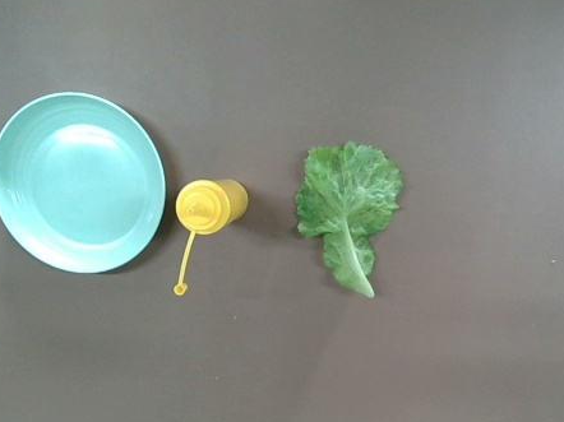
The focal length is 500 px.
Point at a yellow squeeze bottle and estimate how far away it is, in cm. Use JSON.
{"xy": [211, 204], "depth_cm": 42.1}
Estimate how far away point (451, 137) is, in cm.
54.8
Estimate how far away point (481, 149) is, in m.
0.55
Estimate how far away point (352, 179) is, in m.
0.55
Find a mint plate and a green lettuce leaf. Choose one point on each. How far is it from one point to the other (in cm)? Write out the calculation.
Mint plate: pixel (77, 180), depth ≈ 56.7 cm
Green lettuce leaf: pixel (346, 202), depth ≈ 54.8 cm
Gap in the image plane ≈ 31.0 cm
Depth gap = 56.7 - 54.8 = 1.9 cm
Straight-line distance = √(gap in the image plane² + depth gap²) = √(31.0² + 1.9²) = 31.1 cm
